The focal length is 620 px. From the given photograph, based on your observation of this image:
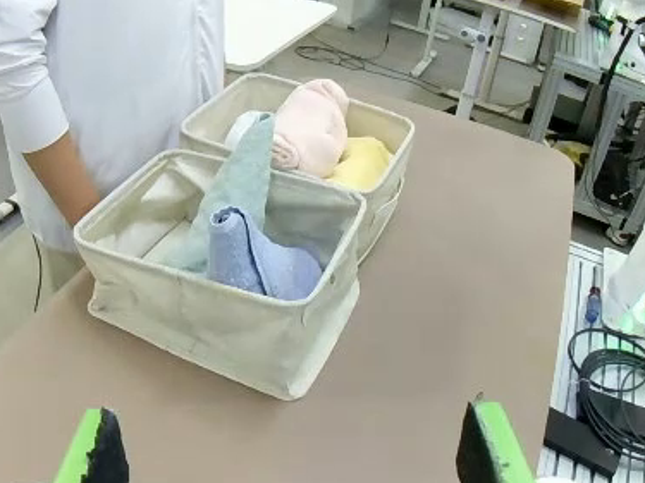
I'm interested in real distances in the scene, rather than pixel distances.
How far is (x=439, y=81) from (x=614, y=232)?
1.755 metres

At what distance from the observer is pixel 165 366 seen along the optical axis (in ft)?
2.155

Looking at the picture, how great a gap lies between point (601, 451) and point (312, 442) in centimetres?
45.7

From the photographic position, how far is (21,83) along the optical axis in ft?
2.180

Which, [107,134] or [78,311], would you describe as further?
[107,134]

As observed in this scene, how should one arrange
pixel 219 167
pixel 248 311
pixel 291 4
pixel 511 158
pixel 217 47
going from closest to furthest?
pixel 248 311
pixel 219 167
pixel 217 47
pixel 511 158
pixel 291 4

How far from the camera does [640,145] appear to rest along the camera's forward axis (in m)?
2.600

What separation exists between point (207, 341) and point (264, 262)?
0.349 ft

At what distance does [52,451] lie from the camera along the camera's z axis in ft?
1.808

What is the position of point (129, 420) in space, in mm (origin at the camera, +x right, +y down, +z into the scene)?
(-195, 183, 596)

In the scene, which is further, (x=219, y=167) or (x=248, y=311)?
(x=219, y=167)

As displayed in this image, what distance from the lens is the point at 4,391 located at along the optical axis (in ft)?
1.948

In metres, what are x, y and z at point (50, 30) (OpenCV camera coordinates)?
(-0.336, -0.267, 0.698)

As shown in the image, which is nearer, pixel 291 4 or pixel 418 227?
pixel 418 227

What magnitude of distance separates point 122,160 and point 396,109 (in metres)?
0.585

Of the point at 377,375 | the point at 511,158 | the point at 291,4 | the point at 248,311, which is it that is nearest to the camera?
the point at 248,311

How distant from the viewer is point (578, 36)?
7.686 feet

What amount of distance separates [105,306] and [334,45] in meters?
3.782

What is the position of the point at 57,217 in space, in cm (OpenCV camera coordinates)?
(-39.9, -3.8, 88.3)

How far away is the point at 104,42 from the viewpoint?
29.02 inches

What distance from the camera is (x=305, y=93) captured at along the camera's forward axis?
0.891 m

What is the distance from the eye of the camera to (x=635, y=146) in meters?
2.624

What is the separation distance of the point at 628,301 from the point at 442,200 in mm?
402
